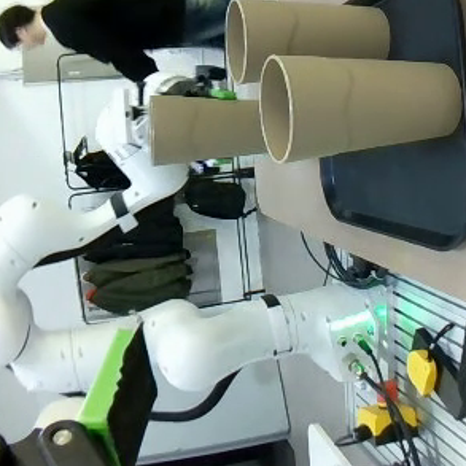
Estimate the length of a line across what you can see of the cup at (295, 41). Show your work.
Actual size ~ 17.0 cm
Edge pixels: (226, 41), (388, 41)
Apparent size = 388 - 226 = 162 px
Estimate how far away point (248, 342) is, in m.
0.964
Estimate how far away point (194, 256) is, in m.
4.284
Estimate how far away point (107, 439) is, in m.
0.101
